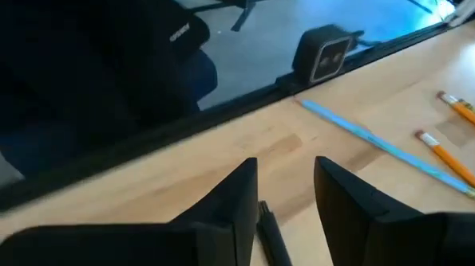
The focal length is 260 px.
How far to go forward till I'm level with the black pen?
A: 53 mm B: 34 mm
B
Should the gripper go up or down in the onboard camera view so it's aimed squarely at the black pen?
A: down B: up
A
How much do the fingers need to go left or right to get in line with the black pen? Roughly is fine.
Left by 3 mm.
